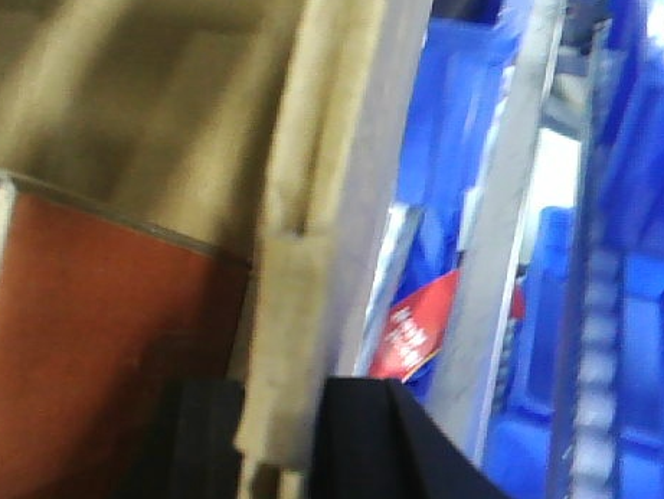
> Please report the distance between the lens and the spot at pixel 565,459. [inches]
17.9
> Please compute the straight-line distance between the spot at pixel 565,459 and the spot at pixel 347,56. [inches]
16.5
> Tell which is farther away: the spot at pixel 452,61 or the spot at pixel 111,355.
spot at pixel 452,61
> Is the distance from the camera to the spot at pixel 172,430 greater than the distance to the spot at pixel 131,91?
No
> Tell me the distance from the camera to the spot at pixel 347,56. [inches]
3.6
> the depth at the spot at pixel 291,146? [inches]
3.5
